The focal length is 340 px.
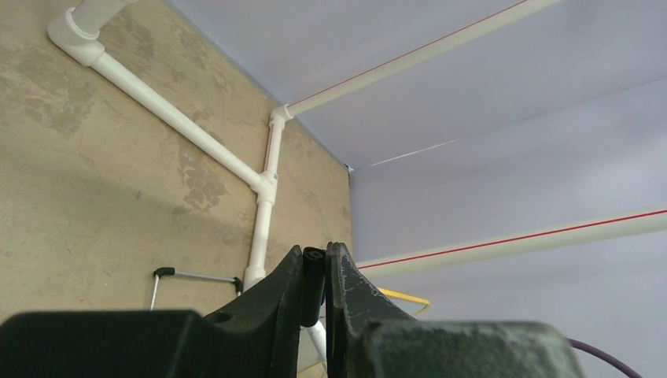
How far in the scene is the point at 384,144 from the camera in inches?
39.97

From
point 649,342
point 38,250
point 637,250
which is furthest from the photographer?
point 637,250

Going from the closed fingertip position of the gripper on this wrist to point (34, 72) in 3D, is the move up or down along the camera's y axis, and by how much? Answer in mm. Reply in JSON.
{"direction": "up", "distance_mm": 151}

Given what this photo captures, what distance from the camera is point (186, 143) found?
51.6 cm

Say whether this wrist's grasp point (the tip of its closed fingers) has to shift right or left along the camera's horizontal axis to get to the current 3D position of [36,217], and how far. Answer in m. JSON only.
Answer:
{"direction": "left", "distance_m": 0.288}

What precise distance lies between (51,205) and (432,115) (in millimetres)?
815

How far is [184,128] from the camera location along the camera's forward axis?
49.6 centimetres

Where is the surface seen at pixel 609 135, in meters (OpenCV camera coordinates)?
(0.656, -0.138, 0.808)

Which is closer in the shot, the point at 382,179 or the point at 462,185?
the point at 462,185

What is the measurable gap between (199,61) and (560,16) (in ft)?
2.283

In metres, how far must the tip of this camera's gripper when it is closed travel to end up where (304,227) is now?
0.617

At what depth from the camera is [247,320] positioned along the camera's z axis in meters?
0.071

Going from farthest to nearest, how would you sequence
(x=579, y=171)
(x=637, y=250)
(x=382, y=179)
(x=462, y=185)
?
1. (x=382, y=179)
2. (x=462, y=185)
3. (x=579, y=171)
4. (x=637, y=250)

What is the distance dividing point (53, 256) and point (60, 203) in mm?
55

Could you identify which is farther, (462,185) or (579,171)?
(462,185)

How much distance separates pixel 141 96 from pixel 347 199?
0.651 metres

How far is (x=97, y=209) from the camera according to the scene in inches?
14.89

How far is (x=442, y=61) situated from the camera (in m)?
0.743

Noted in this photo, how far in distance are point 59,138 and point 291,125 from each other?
1.659ft

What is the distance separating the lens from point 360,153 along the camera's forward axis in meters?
1.048

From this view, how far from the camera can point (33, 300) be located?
311 mm

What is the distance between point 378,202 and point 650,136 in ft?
2.212

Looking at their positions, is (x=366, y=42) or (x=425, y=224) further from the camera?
(x=425, y=224)

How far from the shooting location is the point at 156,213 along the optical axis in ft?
1.449

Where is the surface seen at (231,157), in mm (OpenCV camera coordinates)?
(-179, -57, 563)

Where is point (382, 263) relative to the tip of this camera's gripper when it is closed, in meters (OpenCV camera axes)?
(0.064, 0.068, 0.287)

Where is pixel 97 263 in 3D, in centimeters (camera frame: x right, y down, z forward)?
(-26.4, 7.8, 36.5)
